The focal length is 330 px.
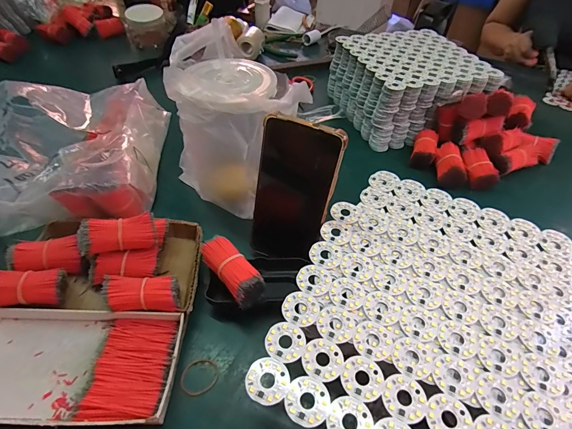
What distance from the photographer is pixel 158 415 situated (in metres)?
0.266

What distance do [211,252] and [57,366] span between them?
6.65 inches

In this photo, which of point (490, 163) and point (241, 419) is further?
point (490, 163)

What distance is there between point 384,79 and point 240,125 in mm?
281

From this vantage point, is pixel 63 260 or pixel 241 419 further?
pixel 63 260

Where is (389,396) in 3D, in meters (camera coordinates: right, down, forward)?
(0.073, 0.129, 0.235)

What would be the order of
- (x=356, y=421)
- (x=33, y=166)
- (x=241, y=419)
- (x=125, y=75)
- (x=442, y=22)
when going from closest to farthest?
(x=356, y=421) → (x=241, y=419) → (x=33, y=166) → (x=125, y=75) → (x=442, y=22)

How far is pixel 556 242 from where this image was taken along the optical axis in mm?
343

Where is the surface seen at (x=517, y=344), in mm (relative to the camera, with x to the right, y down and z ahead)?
(186, 104, 266)

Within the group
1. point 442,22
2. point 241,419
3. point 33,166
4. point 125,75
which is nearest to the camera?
point 241,419

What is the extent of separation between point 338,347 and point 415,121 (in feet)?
1.396

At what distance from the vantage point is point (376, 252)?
0.321 meters

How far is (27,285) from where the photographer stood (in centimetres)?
31.4

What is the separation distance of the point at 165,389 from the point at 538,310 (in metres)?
0.325

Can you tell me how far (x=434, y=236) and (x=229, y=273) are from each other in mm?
209

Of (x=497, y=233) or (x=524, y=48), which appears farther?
(x=524, y=48)

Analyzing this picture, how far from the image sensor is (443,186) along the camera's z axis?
49.0 centimetres

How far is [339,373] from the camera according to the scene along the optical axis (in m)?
0.244

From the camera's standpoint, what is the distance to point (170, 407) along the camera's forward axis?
0.939 ft

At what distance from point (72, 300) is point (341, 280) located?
27.1 cm

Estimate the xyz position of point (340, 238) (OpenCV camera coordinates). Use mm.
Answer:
(54, 24, 329)

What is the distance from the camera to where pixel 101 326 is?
0.328 meters

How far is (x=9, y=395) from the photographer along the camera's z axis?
0.911 feet
